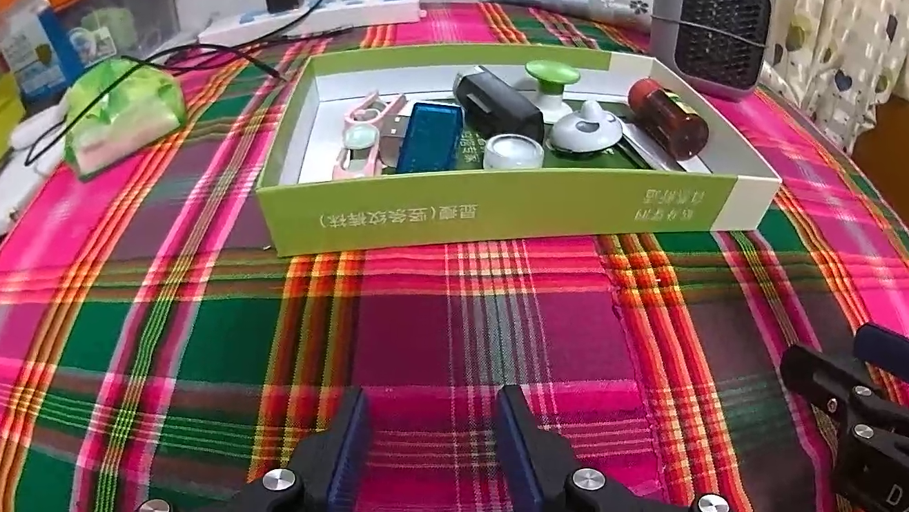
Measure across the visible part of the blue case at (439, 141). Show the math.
Actual span ≈ 2.3 cm
Edges: (404, 134), (459, 145)
Apparent span = √((459 − 404)² + (145 − 134)²) = 56 px
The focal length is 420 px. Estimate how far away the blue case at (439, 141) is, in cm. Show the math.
Distance = focal length × actual span ÷ apparent span = 420 × 2.3 ÷ 56 = 17.2 cm
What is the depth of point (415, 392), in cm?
13.0
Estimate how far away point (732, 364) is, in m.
0.13
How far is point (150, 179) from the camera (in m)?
0.22
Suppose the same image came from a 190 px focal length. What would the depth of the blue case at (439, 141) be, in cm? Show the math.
Distance = focal length × actual span ÷ apparent span = 190 × 2.3 ÷ 56 = 7.8 cm
